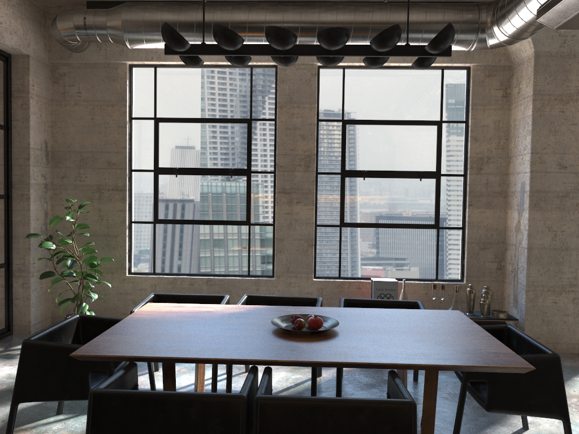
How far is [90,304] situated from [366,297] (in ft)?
10.9

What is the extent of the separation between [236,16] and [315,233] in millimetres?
2550

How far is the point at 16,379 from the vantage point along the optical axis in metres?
2.94

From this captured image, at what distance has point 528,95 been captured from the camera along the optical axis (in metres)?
5.30

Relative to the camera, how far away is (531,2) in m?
4.23

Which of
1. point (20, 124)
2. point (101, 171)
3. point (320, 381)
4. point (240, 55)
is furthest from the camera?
point (101, 171)

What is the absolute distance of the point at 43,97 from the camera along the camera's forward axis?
5822 millimetres

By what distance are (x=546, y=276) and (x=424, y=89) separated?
248 centimetres

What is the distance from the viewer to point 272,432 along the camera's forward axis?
214 centimetres

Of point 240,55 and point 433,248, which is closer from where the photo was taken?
point 240,55

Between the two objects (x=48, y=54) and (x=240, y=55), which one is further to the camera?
(x=48, y=54)

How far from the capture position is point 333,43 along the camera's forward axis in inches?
115

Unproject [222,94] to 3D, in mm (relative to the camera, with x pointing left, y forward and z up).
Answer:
(799, 5976, 1459)

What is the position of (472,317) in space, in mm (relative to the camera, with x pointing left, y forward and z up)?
(-1943, 5326, -1072)

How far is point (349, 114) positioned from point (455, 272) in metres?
2.25

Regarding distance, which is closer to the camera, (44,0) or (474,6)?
(474,6)

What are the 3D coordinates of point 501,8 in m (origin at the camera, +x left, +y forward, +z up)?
(-2.01, 4.75, 1.98)

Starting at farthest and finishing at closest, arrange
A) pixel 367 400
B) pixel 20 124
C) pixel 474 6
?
pixel 20 124
pixel 474 6
pixel 367 400

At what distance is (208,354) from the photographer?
8.75 feet

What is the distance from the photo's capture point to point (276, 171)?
19.4 feet

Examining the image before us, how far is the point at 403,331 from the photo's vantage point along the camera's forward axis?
10.5ft

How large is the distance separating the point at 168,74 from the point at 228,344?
413 centimetres

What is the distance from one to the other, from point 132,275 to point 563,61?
5.34m
